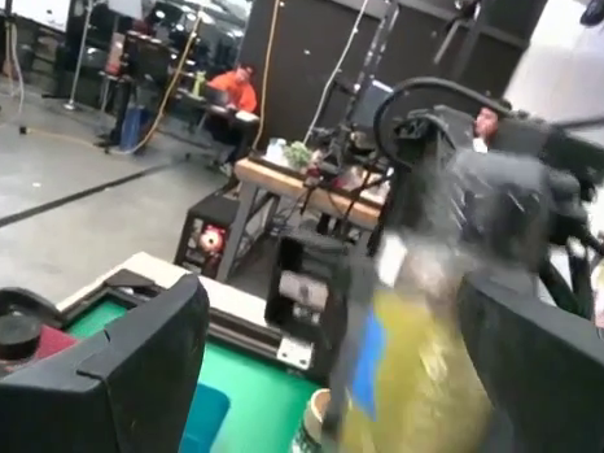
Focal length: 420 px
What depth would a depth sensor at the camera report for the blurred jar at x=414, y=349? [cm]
Roughly 10.3 centimetres.
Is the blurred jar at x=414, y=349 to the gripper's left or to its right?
Right.
